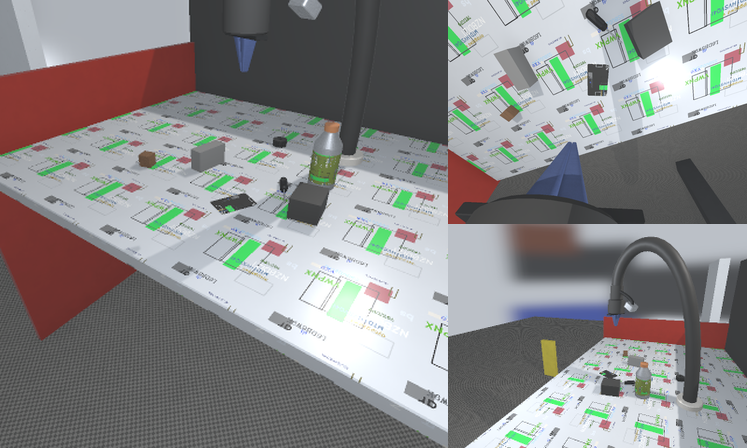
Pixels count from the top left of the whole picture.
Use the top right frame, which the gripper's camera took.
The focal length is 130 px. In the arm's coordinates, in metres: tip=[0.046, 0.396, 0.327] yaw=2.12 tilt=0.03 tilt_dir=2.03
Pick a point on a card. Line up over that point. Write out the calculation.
Card: pixel (597, 79)
Spot straight below the gripper: (588, 71)
Offset right in the picture ≈ 0.025 m
Offset up in the picture ≈ -0.021 m
Picture right, in the arm's axes = (cos(yaw), sin(yaw)) = (cos(2.12), sin(2.12)) = (-0.522, 0.853)
Picture up, in the arm's axes = (-sin(yaw), cos(yaw)) = (-0.853, -0.522)
Move = offset right × picture right + offset up × picture up = 0.025 × (-0.522, 0.853) + (-0.021) × (-0.853, -0.522) = (0.005, 0.032) m
New position = tip + move = (0.046, 0.396) + (0.005, 0.032) = (0.051, 0.428) m
Distance to move = √(0.005² + 0.032²) = 0.032 m
Already lined up (within 0.02 m)? 0.032 ≥ 0.02, so no
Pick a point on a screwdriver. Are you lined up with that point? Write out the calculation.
Screwdriver: pixel (598, 22)
Spot straight below the gripper: (588, 71)
Offset right in the picture ≈ 0.024 m
Offset up in the picture ≈ 0.104 m
Picture right, in the arm's axes = (cos(yaw), sin(yaw)) = (cos(2.12), sin(2.12)) = (-0.522, 0.853)
Picture up, in the arm's axes = (-sin(yaw), cos(yaw)) = (-0.853, -0.522)
Move = offset right × picture right + offset up × picture up = 0.024 × (-0.522, 0.853) + 0.104 × (-0.853, -0.522) = (-0.101, -0.034) m
New position = tip + move = (0.046, 0.396) + (-0.101, -0.034) = (-0.055, 0.362) m
Distance to move = √((-0.101)² + (-0.034)²) = 0.107 m
Lined up (within 0.02 m)? 0.107 ≥ 0.02, so no
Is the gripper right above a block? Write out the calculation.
Block: pixel (649, 31)
Spot straight below the gripper: (588, 71)
Offset right in the picture ≈ 0.119 m
Offset up in the picture ≈ 0.091 m
Picture right, in the arm's axes = (cos(yaw), sin(yaw)) = (cos(2.12), sin(2.12)) = (-0.522, 0.853)
Picture up, in the arm's axes = (-sin(yaw), cos(yaw)) = (-0.853, -0.522)
Move = offset right × picture right + offset up × picture up = 0.119 × (-0.522, 0.853) + 0.091 × (-0.853, -0.522) = (-0.140, 0.054) m
New position = tip + move = (0.046, 0.396) + (-0.140, 0.054) = (-0.094, 0.450) m
Distance to move = √((-0.140)² + 0.054²) = 0.150 m
Lined up (within 0.02 m)? 0.150 ≥ 0.02, so no
